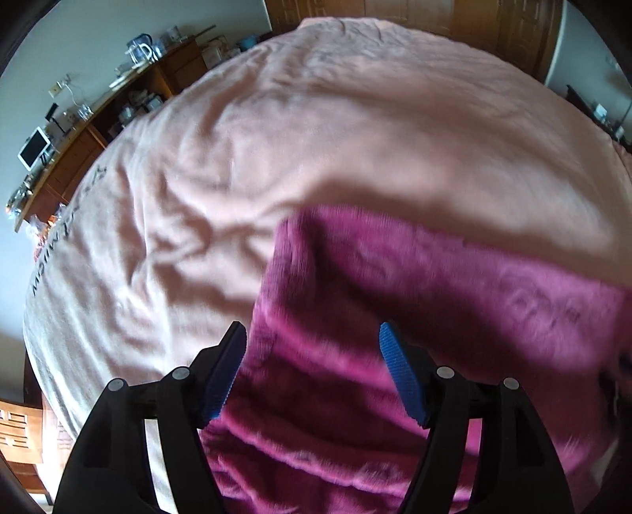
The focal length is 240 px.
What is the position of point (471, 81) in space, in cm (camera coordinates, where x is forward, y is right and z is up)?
(40.0, 40.5, 46.5)

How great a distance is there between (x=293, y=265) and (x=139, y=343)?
0.224 m

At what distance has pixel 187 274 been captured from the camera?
238mm

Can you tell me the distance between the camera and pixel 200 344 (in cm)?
20.5

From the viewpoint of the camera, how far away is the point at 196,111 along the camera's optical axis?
12.06 inches

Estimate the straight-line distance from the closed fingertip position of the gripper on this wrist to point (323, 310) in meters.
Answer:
0.052

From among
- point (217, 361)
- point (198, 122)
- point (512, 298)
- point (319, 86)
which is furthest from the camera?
point (319, 86)

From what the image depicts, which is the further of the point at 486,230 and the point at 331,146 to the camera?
the point at 331,146

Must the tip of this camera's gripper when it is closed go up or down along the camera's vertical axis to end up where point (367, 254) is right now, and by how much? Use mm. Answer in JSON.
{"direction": "up", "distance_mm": 40}

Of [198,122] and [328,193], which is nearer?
[328,193]

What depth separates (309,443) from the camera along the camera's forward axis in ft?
0.449

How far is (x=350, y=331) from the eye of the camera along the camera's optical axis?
0.563ft

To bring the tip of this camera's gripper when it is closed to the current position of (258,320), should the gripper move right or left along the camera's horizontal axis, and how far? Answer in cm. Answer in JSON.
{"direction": "left", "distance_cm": 4.5}

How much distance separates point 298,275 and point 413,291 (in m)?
0.091

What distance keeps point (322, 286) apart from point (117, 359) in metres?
0.285

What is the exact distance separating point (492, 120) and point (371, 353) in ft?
1.534

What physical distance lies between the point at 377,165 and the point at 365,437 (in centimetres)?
24.0

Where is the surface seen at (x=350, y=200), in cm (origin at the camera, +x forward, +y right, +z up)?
(22.5, 3.3, 5.8)

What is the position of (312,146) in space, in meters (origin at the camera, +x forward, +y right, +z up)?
(0.249, -0.003, 0.127)

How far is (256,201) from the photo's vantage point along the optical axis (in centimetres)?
25.4

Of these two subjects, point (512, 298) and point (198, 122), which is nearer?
point (512, 298)

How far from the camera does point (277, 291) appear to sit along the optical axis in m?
0.182

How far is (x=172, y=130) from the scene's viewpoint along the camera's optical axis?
11.38 inches

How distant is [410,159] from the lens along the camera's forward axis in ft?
0.712

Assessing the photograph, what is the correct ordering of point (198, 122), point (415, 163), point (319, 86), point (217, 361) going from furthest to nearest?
point (319, 86) > point (198, 122) > point (415, 163) > point (217, 361)

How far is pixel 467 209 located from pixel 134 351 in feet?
1.324

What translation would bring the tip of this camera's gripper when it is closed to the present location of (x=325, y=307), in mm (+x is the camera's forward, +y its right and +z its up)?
(53, 8, 0)
